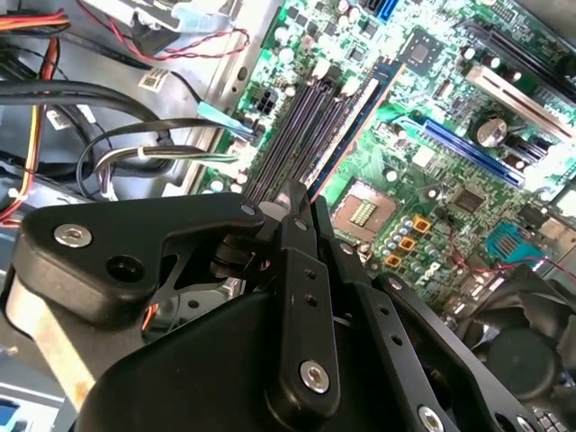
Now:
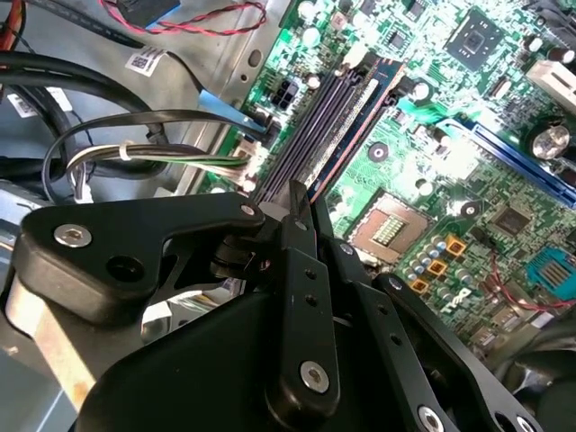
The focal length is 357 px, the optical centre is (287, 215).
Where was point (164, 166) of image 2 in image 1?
[171, 164]
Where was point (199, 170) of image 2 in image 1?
[201, 166]
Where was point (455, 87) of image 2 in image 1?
[408, 90]
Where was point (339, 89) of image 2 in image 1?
[311, 96]
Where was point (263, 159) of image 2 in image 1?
[252, 156]
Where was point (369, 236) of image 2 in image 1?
[346, 218]
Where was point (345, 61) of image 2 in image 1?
[314, 73]
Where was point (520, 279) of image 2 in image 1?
[482, 252]
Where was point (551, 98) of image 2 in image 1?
[488, 96]
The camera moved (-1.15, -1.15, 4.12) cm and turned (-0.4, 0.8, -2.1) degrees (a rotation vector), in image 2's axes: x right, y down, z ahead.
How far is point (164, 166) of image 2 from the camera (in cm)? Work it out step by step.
Same point in image 1: (171, 164)
Lens distortion: small
Corrected for the turn = (171, 164) rotated by (0.4, -0.8, 2.1) degrees = (167, 157)
Disparity in y = 157 - 166 = -9 px, too small to triangulate
Depth: about 21.1 cm
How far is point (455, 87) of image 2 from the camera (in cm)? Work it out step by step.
Same point in image 1: (408, 90)
Lens distortion: small
Corrected for the turn = (408, 90) rotated by (0.4, -0.8, 2.1) degrees = (407, 92)
Disparity in x = 407 - 455 = -48 px
Pixels from centre = 407 - 287 = 120 px
Depth = (focal length * move right - pixels from centre * move ahead) / disparity = (357 * (-1.15) - 120 * 4.12) / (-48) = (-410.55 - 494.4) / (-48) = -904.95 / (-48) = 18.9 cm
